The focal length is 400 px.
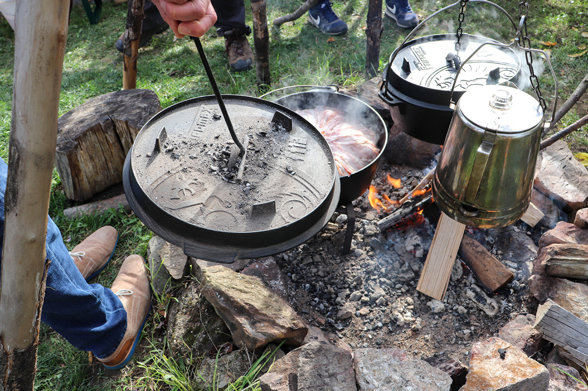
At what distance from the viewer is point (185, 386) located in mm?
2244

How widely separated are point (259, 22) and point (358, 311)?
2971 mm

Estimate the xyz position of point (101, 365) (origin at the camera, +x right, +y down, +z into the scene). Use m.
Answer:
(-1.20, 1.06, 2.53)

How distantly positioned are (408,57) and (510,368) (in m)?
1.98

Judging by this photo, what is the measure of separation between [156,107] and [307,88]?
5.61ft

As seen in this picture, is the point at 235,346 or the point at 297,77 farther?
the point at 297,77

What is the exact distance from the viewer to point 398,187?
3.39 meters

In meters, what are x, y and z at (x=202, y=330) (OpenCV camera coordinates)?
(-0.55, 0.82, 2.45)

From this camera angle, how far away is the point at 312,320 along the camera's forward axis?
259cm

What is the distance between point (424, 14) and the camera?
230 inches

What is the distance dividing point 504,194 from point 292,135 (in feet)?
3.50

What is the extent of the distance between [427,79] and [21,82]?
2.17 meters

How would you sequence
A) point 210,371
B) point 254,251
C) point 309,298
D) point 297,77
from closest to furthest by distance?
point 254,251 → point 210,371 → point 309,298 → point 297,77

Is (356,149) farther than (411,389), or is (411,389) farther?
(356,149)

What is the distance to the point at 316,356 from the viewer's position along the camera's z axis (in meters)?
2.08

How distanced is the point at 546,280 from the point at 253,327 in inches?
71.3

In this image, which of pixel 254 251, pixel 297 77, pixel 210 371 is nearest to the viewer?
pixel 254 251

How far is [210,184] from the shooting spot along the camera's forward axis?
1894 mm

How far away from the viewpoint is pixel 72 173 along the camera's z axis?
3328mm

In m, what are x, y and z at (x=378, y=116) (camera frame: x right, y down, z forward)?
(0.64, -0.61, 3.09)

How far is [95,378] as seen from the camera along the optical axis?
8.14ft

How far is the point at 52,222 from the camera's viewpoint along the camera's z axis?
6.82 ft

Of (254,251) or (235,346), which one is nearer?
(254,251)
